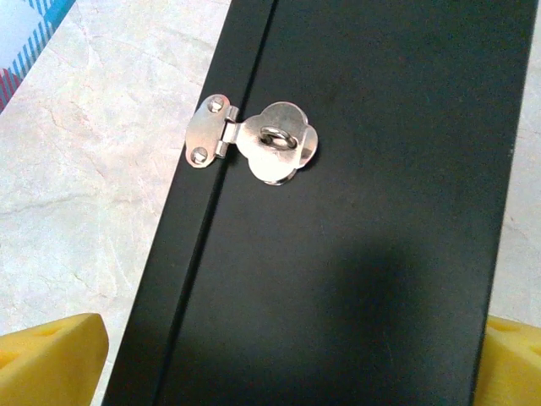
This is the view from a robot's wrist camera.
> Relative move from jaws to the silver hasp? A rough figure will do.
left 5 millimetres, up 47 millimetres, forward 21 millimetres
> Which way is the black box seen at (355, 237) from the fingertips, left or right, and how far? A rough figure will do.
right 20 millimetres
